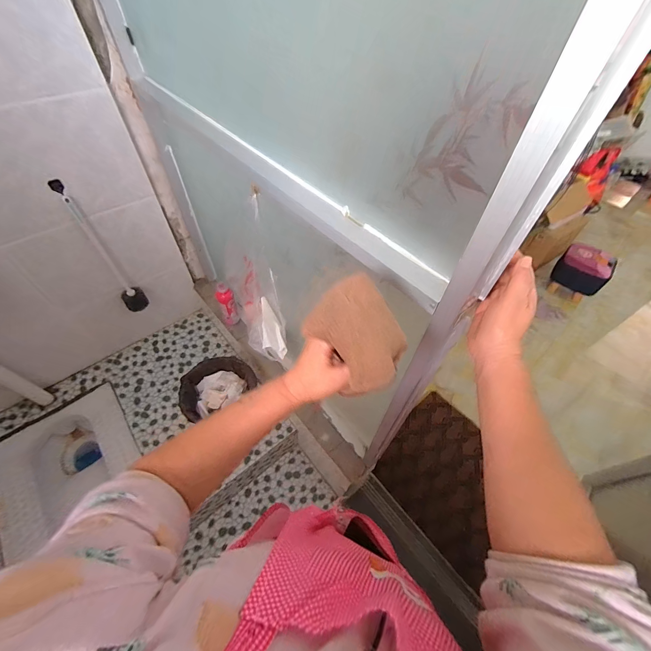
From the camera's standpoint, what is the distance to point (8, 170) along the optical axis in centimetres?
78.9

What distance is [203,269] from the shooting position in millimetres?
1394

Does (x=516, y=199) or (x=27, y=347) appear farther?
(x=27, y=347)

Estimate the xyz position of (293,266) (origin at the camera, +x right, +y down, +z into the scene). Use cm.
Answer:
(-7.4, -13.4, 70.8)

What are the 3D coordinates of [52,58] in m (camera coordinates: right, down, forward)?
(-0.662, -0.647, 0.749)

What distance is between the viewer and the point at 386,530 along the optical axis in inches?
45.40

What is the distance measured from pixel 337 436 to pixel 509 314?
2.747 feet

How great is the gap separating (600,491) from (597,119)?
151.3 centimetres

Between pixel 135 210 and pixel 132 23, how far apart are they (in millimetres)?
495

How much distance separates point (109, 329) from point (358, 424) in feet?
3.606

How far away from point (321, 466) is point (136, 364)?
928 mm

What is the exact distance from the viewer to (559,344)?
191.3 cm

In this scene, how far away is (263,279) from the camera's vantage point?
0.812m

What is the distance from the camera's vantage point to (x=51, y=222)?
36.09 inches

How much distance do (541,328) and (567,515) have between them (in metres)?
2.171

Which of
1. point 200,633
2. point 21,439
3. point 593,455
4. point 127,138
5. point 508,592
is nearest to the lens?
point 200,633

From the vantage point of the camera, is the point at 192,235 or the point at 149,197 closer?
the point at 149,197

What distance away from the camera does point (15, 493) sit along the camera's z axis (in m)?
1.134

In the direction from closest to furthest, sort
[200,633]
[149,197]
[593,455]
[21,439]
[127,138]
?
[200,633], [127,138], [149,197], [21,439], [593,455]

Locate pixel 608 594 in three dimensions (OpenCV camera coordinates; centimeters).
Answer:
(18.6, 17.7, 20.3)

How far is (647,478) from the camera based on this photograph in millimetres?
1030

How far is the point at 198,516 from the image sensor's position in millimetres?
1135
